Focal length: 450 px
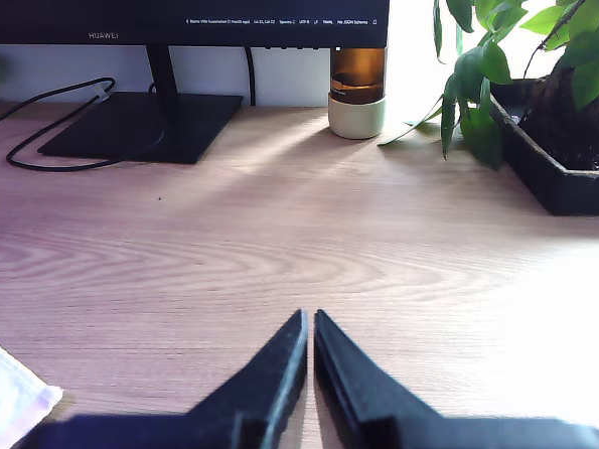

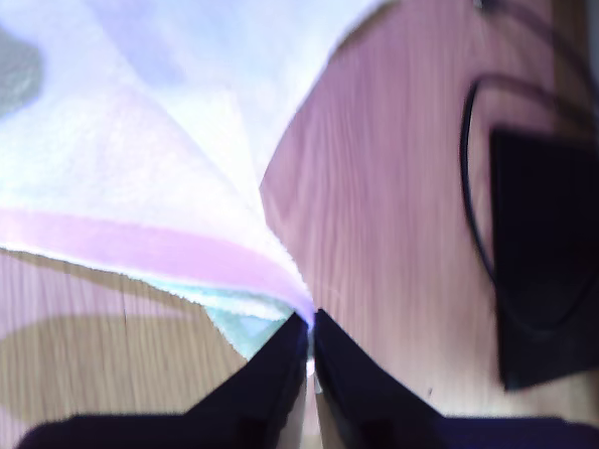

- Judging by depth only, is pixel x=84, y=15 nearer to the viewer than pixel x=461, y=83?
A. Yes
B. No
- A
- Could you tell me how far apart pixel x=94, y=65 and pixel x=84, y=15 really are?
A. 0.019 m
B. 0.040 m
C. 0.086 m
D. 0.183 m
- A
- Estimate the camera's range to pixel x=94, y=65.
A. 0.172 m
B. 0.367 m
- A
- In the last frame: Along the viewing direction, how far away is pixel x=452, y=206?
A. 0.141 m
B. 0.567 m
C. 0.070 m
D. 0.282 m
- D
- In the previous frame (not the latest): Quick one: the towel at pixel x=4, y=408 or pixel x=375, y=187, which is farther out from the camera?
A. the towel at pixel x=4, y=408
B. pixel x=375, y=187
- B
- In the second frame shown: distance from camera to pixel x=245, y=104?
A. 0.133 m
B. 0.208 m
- B
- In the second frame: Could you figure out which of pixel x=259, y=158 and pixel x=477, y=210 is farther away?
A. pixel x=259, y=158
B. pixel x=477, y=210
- B
